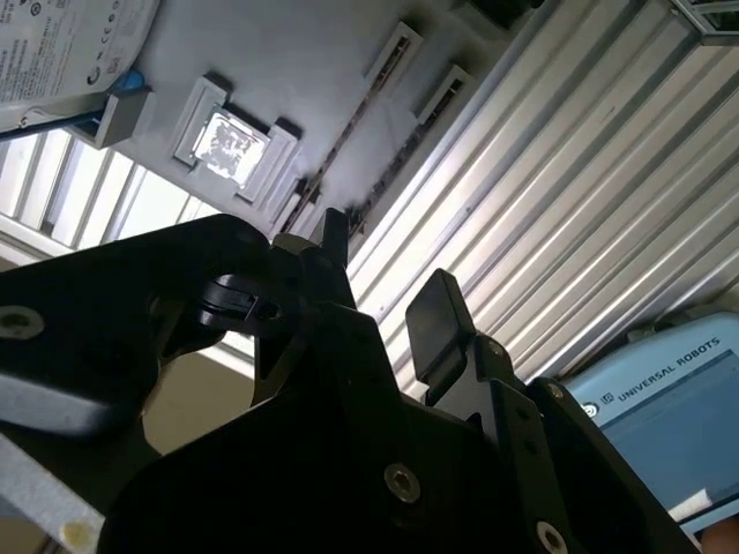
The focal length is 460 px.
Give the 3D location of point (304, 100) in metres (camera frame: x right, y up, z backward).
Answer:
(-0.038, 0.104, -0.269)

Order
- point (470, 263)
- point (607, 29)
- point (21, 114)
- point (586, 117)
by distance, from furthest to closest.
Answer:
point (470, 263) > point (586, 117) > point (607, 29) > point (21, 114)

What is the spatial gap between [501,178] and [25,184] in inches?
12.52

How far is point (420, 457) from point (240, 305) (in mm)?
52

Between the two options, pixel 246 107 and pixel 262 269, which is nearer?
pixel 262 269

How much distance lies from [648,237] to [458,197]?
0.456ft

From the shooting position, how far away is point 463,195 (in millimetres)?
305

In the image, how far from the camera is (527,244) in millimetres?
321

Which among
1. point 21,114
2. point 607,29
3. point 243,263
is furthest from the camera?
point 607,29

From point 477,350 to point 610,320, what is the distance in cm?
28.5

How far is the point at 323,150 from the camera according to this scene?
0.282 metres

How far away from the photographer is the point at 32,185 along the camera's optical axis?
0.305 m

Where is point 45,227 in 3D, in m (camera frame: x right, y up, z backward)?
(-0.229, 0.034, -0.320)

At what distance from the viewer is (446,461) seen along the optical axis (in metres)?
0.078

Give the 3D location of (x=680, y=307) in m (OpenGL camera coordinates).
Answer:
(0.239, -0.024, -0.346)

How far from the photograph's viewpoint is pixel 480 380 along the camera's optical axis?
10.4 cm

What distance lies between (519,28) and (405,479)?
261mm

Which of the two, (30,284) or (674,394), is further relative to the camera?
(674,394)

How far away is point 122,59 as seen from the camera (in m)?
0.239

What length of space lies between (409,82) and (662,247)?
0.707ft

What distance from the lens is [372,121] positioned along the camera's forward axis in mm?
274

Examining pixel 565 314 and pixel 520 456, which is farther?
pixel 565 314

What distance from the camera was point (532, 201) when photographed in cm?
30.7
